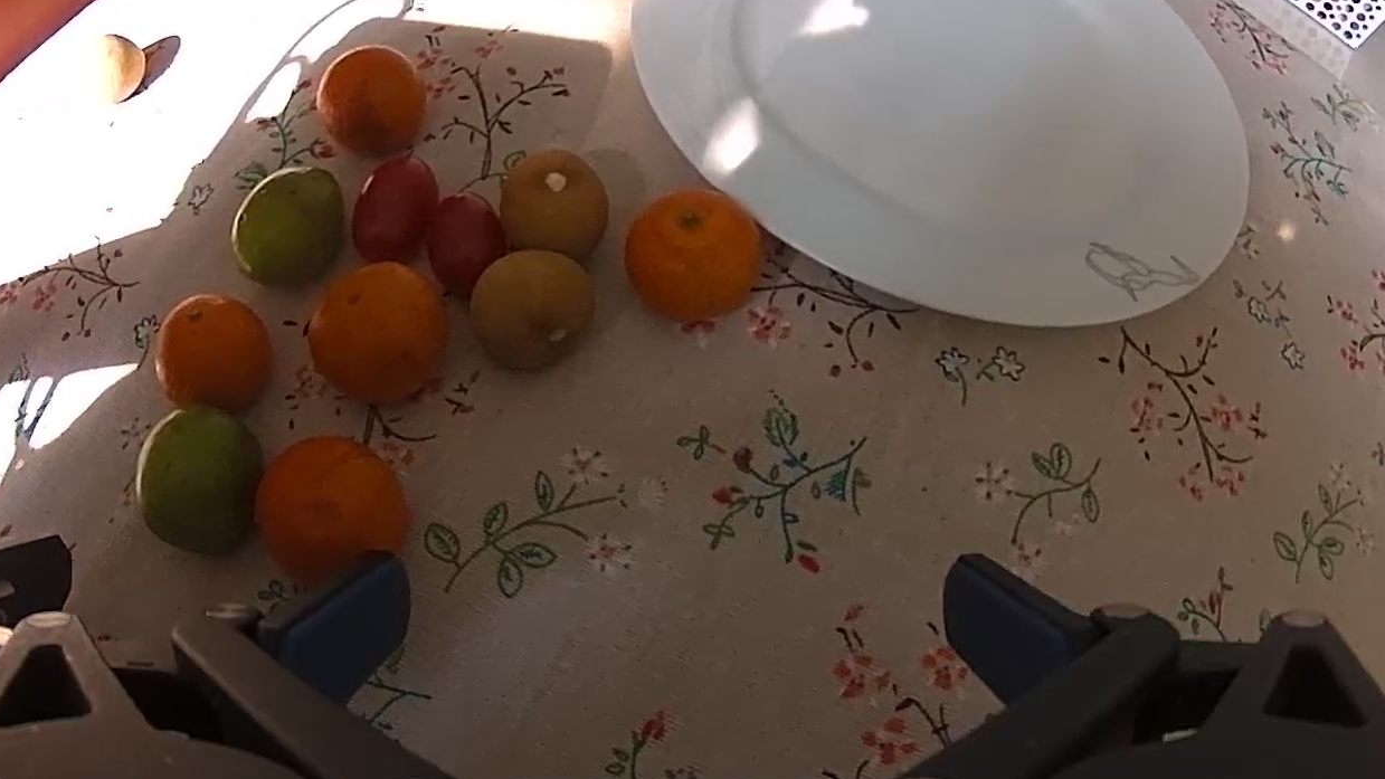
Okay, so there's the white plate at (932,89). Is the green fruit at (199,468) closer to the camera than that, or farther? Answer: Closer.
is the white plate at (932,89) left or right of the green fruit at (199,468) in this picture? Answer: Right.
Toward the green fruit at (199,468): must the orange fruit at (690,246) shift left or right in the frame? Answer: Left.
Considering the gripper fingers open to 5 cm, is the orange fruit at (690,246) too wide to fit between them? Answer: No.
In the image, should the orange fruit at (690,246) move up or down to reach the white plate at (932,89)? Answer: Up.
